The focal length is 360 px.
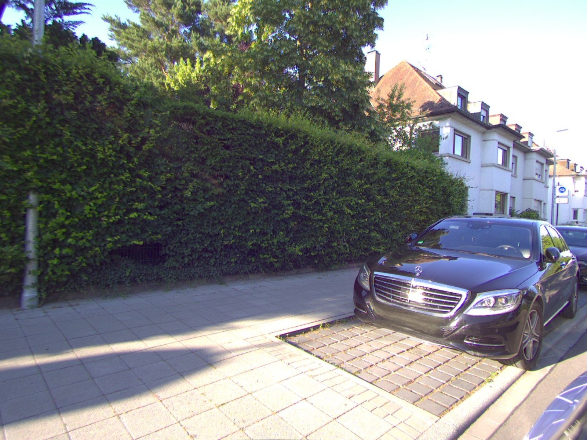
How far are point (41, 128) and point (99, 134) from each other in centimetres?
67

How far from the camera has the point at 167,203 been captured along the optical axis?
570 centimetres

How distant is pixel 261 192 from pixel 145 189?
6.87 ft

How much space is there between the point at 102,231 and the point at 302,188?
377cm

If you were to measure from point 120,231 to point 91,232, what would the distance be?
379 millimetres

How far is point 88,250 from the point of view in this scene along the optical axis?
4830 millimetres

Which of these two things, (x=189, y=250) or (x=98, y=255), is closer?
(x=98, y=255)

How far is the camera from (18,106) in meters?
4.10

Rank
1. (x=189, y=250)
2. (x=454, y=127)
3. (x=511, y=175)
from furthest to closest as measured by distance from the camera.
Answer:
(x=511, y=175), (x=454, y=127), (x=189, y=250)

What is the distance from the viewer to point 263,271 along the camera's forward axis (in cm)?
718

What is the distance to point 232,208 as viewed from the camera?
6343 mm

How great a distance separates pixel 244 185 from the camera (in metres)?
6.28

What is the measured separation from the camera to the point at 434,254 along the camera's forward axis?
4373mm

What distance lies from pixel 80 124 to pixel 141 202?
1.26 metres

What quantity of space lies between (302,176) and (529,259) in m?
4.03

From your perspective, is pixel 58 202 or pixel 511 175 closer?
pixel 58 202

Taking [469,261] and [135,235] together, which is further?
[135,235]

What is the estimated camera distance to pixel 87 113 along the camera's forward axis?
458cm

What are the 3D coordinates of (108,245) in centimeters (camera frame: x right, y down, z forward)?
(-256, 35, 491)

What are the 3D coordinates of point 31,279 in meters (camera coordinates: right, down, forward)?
(-3.22, 0.71, 4.33)

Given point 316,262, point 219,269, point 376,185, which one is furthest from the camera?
point 376,185

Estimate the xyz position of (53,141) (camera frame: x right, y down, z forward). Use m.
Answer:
(-3.02, -0.94, 4.41)

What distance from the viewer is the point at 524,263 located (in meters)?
4.02
